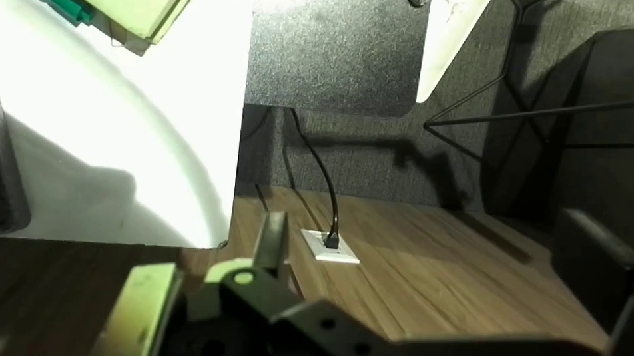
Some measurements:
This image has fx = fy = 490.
Does the white flat tabletop at pixel 182,77 appear closer to the camera than pixel 303,164 in this picture? (Y/N) Y
What's the as-the-crow-flies distance from the white flat tabletop at pixel 182,77 to pixel 347,142, in mm? Leave out the unit. 1034
I need to know: is pixel 296,37 nearer the camera than pixel 481,54 is? (Y/N) Y
